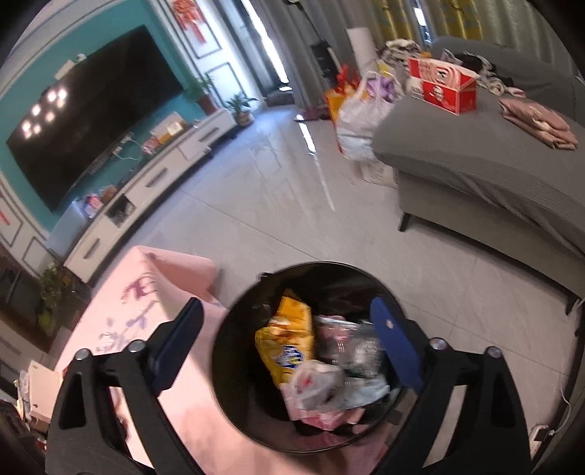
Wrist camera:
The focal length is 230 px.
Comparing the surface at (206, 212) with the black bin at (234, 329), the nearer to the camera is the black bin at (234, 329).
The photo places the surface at (415, 295) at a depth of 59 cm.
Of the surface at (249, 115) and the surface at (263, 133), the more distant from the viewpoint is the surface at (249, 115).
From where the picture was taken, the surface at (109, 220) is about 142 cm away.
